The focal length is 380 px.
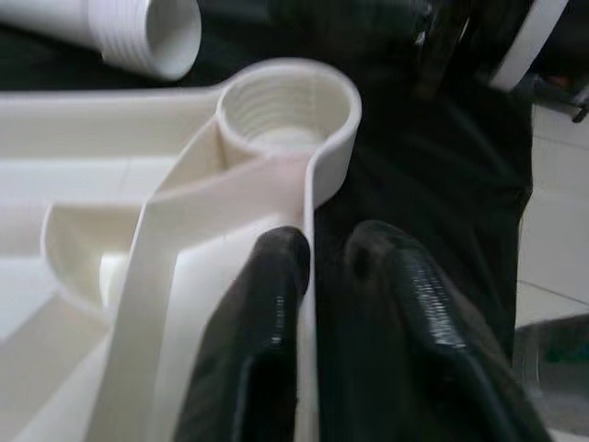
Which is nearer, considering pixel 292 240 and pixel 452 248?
pixel 292 240

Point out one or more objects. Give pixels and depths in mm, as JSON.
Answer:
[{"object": "open socket", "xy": [290, 106], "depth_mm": 165}]

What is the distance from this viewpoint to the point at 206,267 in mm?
134

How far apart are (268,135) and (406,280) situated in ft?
0.388

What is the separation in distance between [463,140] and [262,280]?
0.533 feet

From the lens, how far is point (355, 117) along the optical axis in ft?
0.461

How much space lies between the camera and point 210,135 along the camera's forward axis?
14.5 centimetres

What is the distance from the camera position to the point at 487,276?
153 millimetres

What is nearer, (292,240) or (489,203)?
(292,240)

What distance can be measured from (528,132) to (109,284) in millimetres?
211

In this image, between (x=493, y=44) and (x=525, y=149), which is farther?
(x=525, y=149)

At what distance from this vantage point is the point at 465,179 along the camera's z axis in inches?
7.09

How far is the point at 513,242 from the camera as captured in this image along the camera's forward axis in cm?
16.5

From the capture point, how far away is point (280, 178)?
132mm

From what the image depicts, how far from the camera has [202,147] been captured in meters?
0.143

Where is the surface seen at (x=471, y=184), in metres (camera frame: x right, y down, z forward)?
(0.083, -0.016, 0.178)

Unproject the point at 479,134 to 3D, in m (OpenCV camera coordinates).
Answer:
(0.094, -0.043, 0.195)
